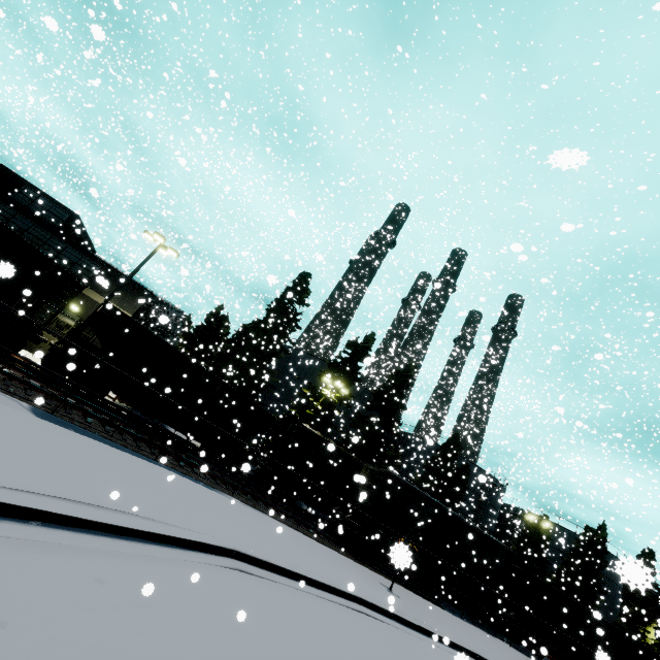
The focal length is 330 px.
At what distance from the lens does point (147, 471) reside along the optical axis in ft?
33.6

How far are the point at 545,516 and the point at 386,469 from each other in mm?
31541

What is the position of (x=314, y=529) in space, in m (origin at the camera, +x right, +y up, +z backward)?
(-0.87, -10.90, -18.03)

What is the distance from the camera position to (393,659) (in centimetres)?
816

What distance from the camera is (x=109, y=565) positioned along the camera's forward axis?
16.6 ft

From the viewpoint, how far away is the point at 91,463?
7.99 meters

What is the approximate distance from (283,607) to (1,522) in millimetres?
5650

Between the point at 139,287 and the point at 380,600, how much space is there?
80.9 feet

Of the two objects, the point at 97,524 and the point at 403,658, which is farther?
the point at 403,658

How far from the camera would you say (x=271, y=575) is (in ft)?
27.9

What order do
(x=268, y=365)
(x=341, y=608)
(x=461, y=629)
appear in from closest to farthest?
1. (x=341, y=608)
2. (x=461, y=629)
3. (x=268, y=365)

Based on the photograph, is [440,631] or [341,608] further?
[440,631]

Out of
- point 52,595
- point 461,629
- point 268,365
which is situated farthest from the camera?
point 268,365

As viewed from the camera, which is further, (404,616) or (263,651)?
(404,616)

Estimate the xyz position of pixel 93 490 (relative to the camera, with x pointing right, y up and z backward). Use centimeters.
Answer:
(-471, -319, -657)

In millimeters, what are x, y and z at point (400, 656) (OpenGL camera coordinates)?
(1855, -8569, -8664)

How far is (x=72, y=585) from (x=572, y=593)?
50505mm

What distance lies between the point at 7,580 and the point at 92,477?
150 inches

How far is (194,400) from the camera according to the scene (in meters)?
18.8

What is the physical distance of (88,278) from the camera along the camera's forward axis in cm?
2409

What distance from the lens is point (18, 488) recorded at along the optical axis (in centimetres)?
505

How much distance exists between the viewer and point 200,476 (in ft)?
46.9

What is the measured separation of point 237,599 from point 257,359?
88.3 ft
